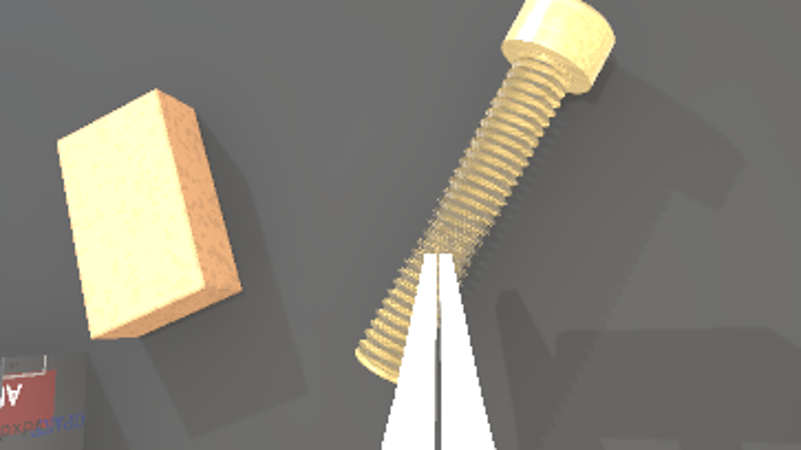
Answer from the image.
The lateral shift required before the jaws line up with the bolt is 2 centimeters right.
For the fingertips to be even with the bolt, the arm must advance 6 centimeters.
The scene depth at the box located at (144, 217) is 20 centimeters.
